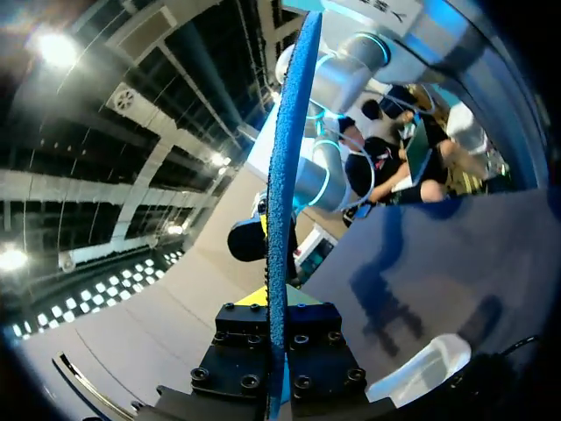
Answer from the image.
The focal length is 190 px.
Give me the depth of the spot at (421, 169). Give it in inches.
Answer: 34 in.
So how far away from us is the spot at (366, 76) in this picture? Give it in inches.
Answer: 11 in.
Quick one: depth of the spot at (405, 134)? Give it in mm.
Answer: 1600 mm.
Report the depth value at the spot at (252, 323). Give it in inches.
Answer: 3 in.
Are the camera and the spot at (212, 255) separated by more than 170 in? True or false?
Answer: False.
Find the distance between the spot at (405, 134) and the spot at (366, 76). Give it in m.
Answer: 1.91 m.
